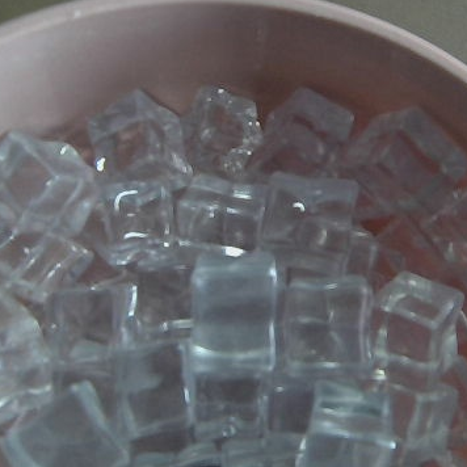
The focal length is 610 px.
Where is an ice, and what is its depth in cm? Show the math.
Position in the image: (36, 184)
Endpoints: (8, 223), (71, 147)
Apparent size = sqrt((71 - 8)^2 + (223 - 147)^2) = 99 px
Physical size ≈ 2.6 cm
Distance = focal length * physical size / apparent size = 610 * 2.6 / 99 = 16.0 cm
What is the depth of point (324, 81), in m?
0.168
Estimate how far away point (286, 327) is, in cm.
16.8
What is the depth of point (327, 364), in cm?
16.9
